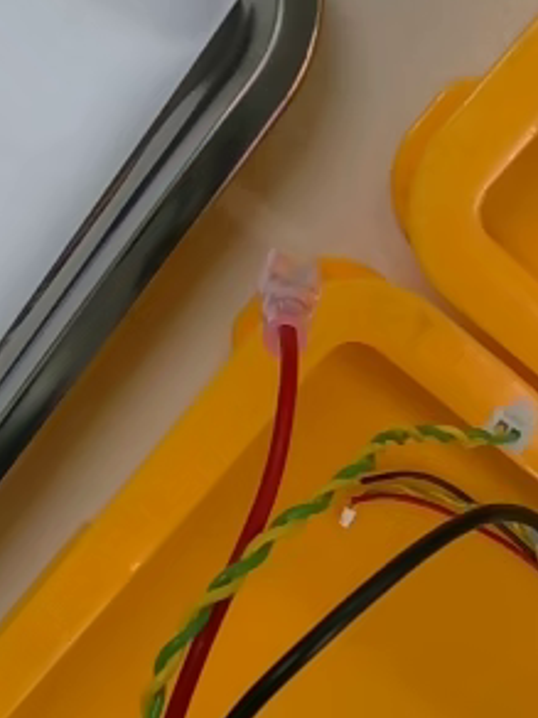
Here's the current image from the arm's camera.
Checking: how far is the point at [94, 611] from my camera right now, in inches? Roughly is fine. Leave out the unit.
9
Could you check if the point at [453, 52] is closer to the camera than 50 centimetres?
yes
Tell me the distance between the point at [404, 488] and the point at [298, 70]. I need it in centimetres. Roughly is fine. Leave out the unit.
13
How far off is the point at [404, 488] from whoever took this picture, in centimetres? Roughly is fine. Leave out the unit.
29
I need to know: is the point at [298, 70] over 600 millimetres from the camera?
no
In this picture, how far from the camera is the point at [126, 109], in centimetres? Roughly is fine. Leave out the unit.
26
